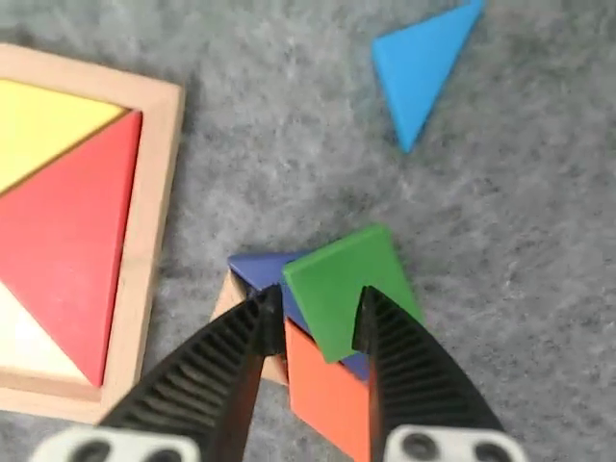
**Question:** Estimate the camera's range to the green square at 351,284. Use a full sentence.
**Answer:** Along the camera's viewing axis, the green square at 351,284 is 14.2 cm out.

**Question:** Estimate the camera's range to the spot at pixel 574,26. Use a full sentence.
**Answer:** Along the camera's viewing axis, the spot at pixel 574,26 is 13.7 cm out.

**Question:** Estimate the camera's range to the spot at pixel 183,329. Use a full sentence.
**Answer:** Along the camera's viewing axis, the spot at pixel 183,329 is 15.9 cm out.

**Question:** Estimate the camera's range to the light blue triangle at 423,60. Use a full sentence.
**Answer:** Along the camera's viewing axis, the light blue triangle at 423,60 is 13.1 cm out.

